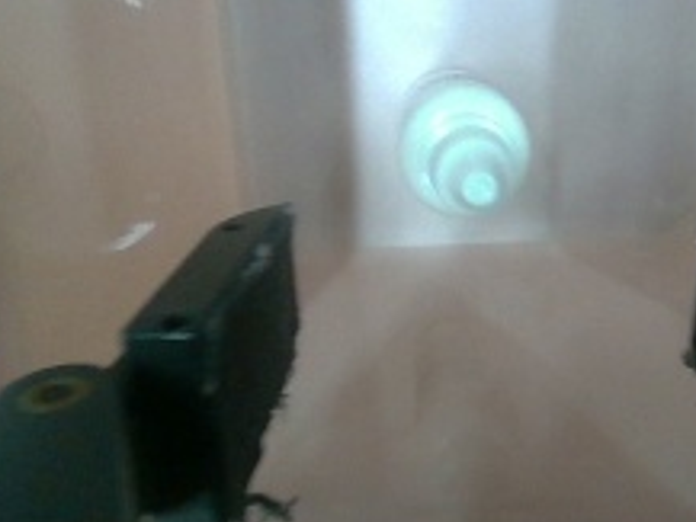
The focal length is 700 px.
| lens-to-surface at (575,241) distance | 8 inches |
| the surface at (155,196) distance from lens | 9 inches |
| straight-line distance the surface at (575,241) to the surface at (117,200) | 6 inches |
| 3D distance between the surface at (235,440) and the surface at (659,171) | 7 inches |
